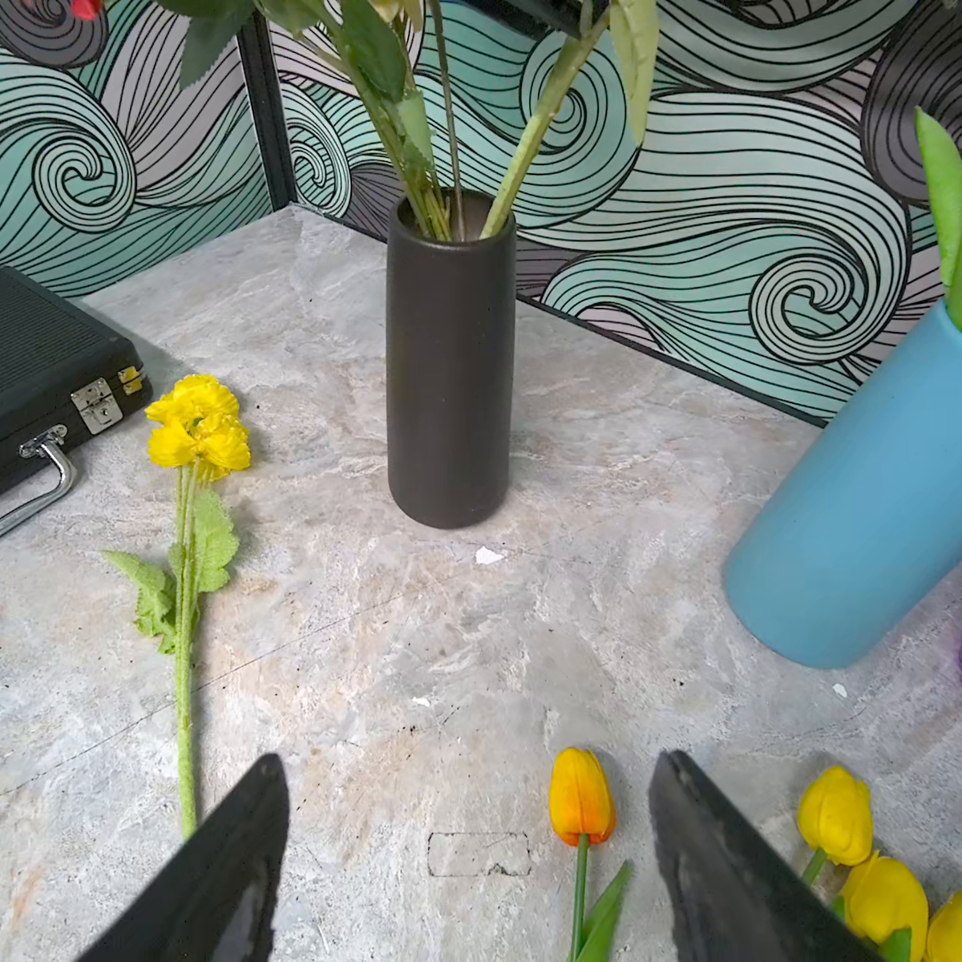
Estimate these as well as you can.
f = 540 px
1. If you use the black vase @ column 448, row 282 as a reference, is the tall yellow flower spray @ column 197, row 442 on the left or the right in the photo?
left
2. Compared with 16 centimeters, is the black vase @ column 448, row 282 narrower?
Yes.
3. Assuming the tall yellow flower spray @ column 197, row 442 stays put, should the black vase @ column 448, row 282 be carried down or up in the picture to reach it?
down
